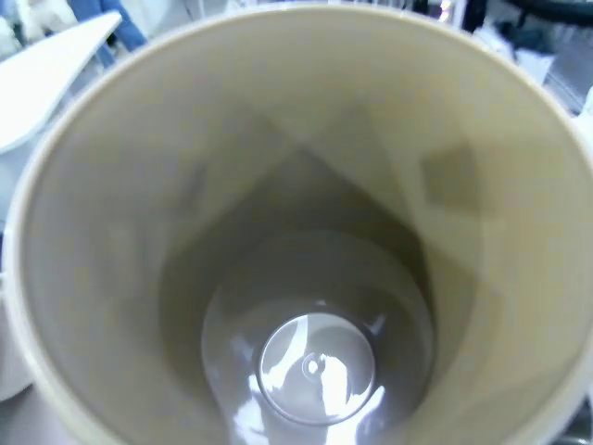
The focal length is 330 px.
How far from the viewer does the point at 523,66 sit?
135.6 centimetres

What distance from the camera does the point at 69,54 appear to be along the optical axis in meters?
0.649

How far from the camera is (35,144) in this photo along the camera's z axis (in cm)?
43.3

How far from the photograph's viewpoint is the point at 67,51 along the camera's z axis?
675 millimetres

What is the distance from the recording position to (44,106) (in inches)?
19.29

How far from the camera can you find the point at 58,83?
21.51 inches

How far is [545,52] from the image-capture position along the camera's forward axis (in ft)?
4.199
